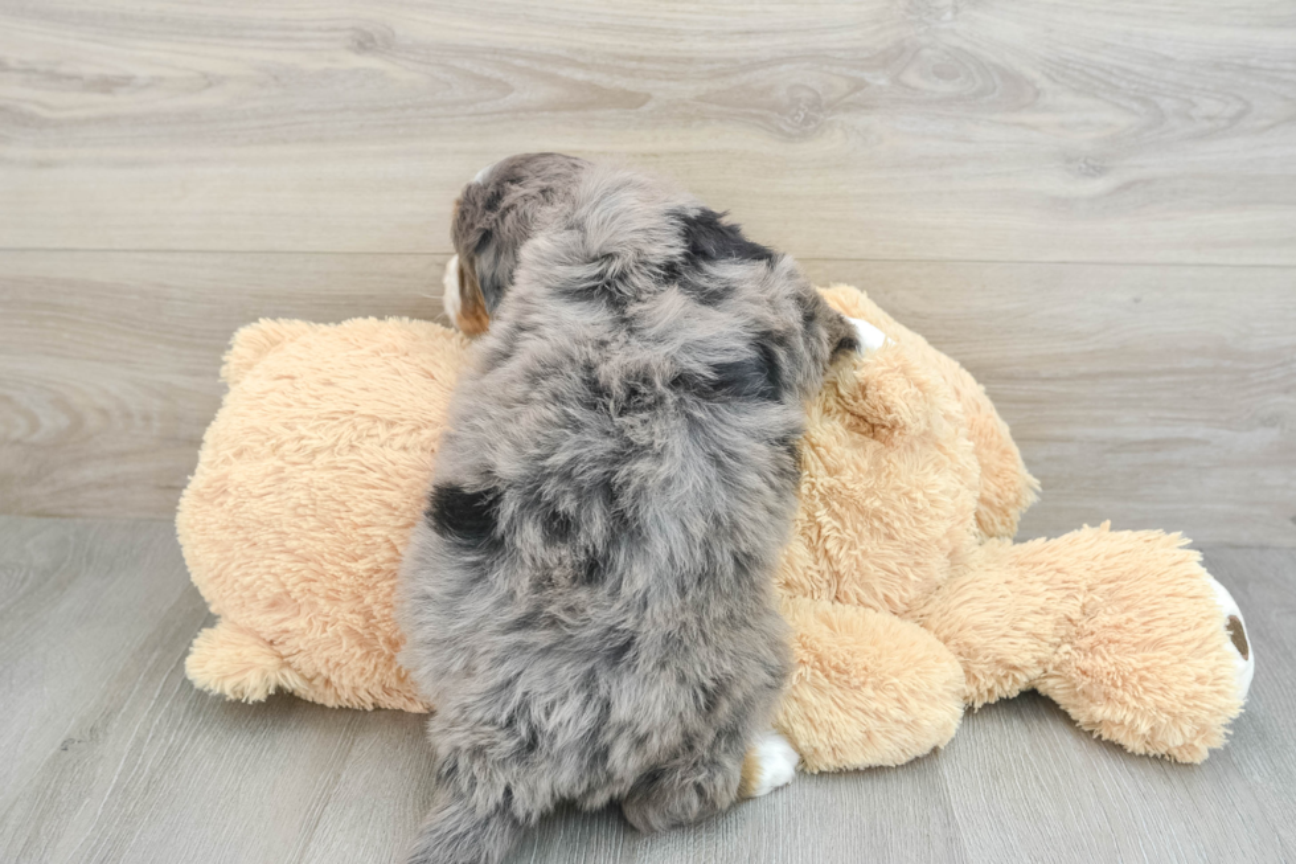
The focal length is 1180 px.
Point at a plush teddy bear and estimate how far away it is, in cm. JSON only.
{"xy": [844, 565], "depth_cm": 62.0}
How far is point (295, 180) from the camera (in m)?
0.728
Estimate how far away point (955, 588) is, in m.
0.640
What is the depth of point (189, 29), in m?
0.702
